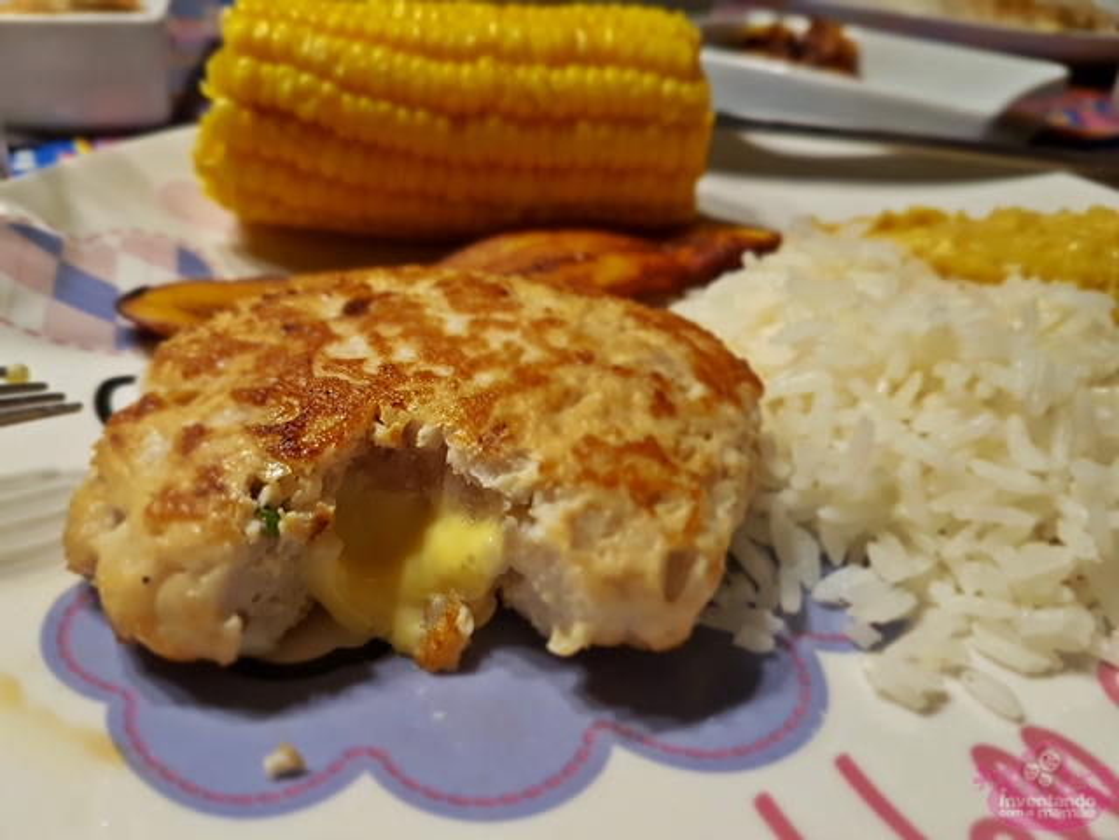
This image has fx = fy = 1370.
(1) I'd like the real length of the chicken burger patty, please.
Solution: Roughly 92 mm.
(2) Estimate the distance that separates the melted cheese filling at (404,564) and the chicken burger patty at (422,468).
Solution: Roughly 13 mm.
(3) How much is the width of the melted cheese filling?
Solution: Roughly 27 mm.
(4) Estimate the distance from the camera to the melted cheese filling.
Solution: Roughly 186 mm.
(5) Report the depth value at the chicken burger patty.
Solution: Roughly 189 mm.
